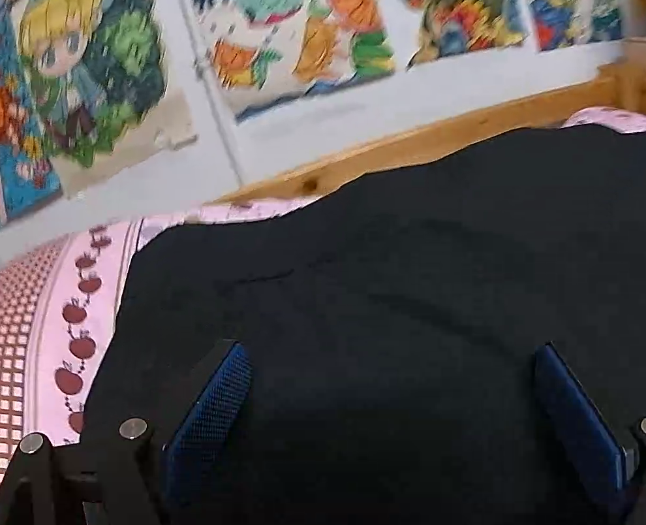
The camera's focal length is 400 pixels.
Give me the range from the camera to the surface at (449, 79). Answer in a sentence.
I'd say 574 mm.
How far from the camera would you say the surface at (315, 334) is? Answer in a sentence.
I'd say 139 mm.
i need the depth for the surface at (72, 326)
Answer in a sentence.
The depth is 227 mm.
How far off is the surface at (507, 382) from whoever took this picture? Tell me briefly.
Somewhere near 106 mm.
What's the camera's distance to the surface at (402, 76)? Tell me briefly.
Maybe 563 mm.
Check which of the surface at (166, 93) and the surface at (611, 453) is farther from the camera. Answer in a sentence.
That's the surface at (166, 93).
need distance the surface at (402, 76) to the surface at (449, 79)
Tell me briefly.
Estimated: 82 mm.
